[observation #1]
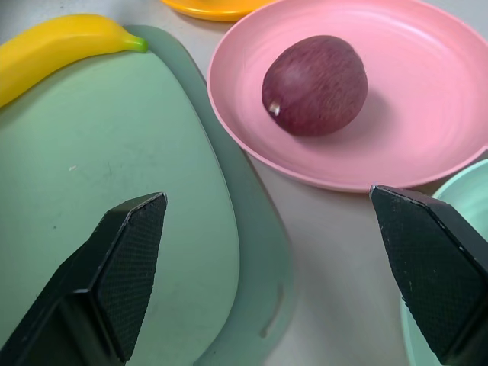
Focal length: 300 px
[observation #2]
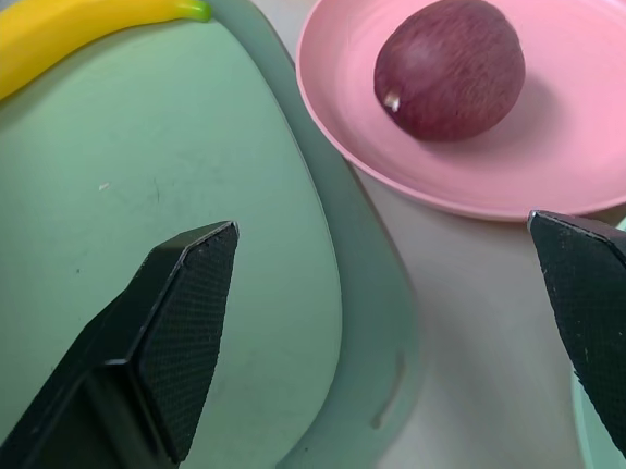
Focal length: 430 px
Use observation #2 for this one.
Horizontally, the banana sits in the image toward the left.
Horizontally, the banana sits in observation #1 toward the left.
